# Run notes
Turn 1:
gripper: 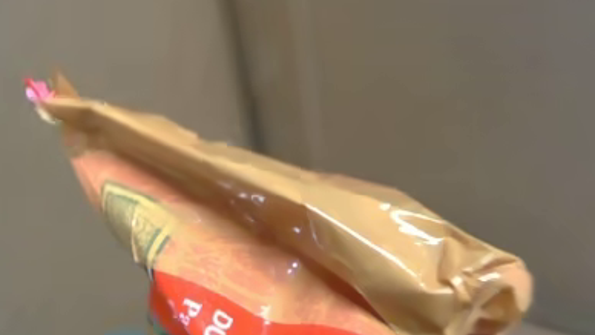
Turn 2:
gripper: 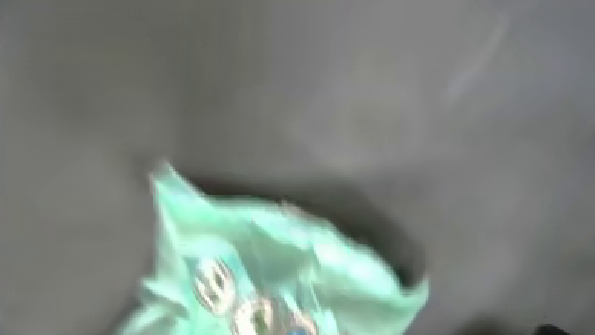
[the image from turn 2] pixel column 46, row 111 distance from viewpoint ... 0.150 m
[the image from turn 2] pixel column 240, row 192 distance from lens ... 0.153 m
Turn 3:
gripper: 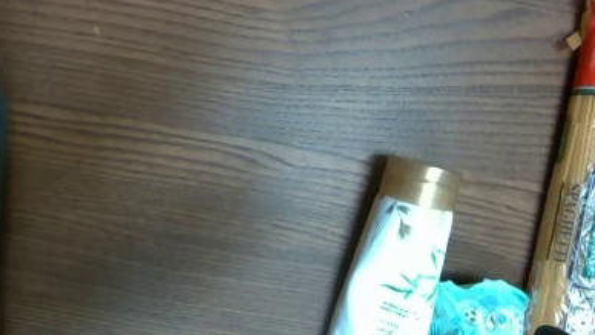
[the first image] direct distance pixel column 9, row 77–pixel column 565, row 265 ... 0.559 m
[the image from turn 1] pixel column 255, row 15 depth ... 0.567 m
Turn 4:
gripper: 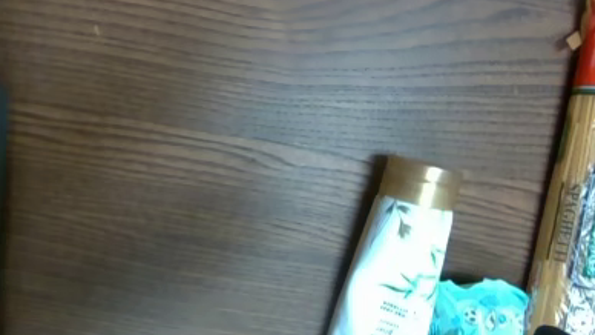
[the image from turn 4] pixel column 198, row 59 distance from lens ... 0.330 m
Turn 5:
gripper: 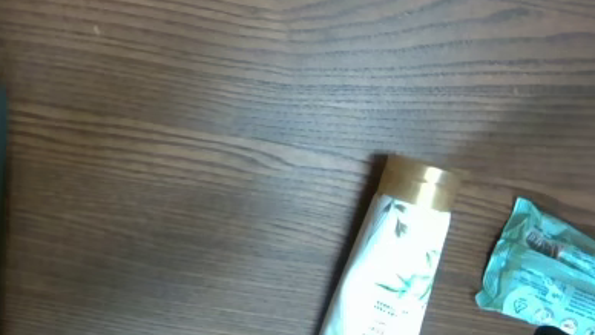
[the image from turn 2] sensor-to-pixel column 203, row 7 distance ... 0.149 m
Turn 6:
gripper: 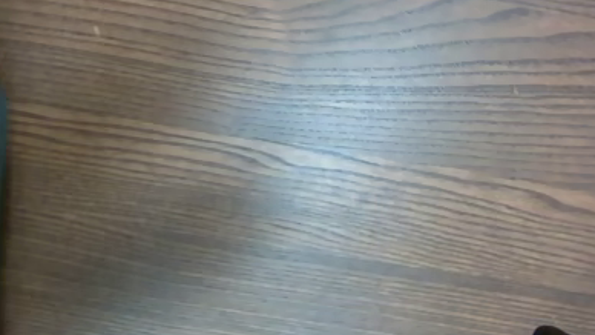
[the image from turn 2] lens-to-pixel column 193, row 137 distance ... 0.152 m
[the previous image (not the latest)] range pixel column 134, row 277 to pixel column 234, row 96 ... 0.142 m
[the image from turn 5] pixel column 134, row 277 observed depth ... 0.332 m
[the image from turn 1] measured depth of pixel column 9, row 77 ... 0.358 m
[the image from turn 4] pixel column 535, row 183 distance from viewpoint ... 0.371 m
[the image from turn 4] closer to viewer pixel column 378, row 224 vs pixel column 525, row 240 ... pixel column 378, row 224
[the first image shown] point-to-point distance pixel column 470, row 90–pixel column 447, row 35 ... 0.057 m
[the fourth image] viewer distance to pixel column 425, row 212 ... 0.316 m
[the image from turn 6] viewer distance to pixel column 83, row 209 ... 0.325 m
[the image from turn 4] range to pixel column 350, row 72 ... 0.346 m
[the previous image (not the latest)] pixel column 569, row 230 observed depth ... 0.373 m
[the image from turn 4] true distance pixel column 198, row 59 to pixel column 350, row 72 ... 0.103 m
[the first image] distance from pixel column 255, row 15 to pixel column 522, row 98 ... 0.290 m
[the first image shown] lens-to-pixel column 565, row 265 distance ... 0.547 m
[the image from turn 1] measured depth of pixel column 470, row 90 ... 0.492 m
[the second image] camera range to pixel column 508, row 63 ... 0.152 m
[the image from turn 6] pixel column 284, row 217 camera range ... 0.345 m
